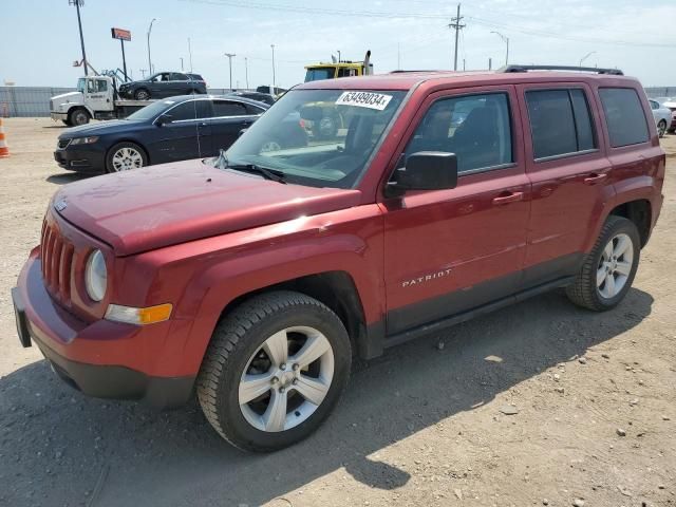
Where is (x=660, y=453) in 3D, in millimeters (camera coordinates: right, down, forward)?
(1689, 1048, 2908)

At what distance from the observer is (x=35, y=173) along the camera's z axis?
11.1 m

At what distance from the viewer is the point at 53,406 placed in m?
3.25

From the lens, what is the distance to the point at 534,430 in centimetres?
310

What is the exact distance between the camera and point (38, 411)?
10.5 feet

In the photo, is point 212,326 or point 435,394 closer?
point 212,326

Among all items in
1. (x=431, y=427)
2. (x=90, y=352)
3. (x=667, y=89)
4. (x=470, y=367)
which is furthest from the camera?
(x=667, y=89)

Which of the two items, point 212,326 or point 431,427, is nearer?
point 212,326

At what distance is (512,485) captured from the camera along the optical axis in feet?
8.79

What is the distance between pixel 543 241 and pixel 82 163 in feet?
28.5

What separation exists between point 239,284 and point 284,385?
0.65m

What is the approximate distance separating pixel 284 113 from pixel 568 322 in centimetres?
276

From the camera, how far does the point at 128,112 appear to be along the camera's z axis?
17422 millimetres

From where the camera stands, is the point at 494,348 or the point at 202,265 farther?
the point at 494,348

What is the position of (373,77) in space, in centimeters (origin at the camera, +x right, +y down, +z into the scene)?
(24, -118, 371)

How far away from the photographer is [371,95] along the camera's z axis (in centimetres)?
337

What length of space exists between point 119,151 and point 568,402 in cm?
886

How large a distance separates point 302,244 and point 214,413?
897 millimetres

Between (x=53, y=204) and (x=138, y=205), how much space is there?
28.2 inches

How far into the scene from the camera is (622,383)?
3.59 m

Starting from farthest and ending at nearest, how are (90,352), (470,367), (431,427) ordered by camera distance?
(470,367) > (431,427) > (90,352)

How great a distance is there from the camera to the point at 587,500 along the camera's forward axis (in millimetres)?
2584

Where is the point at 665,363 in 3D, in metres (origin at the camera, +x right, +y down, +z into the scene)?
(2.27, 0.76, 3.84)
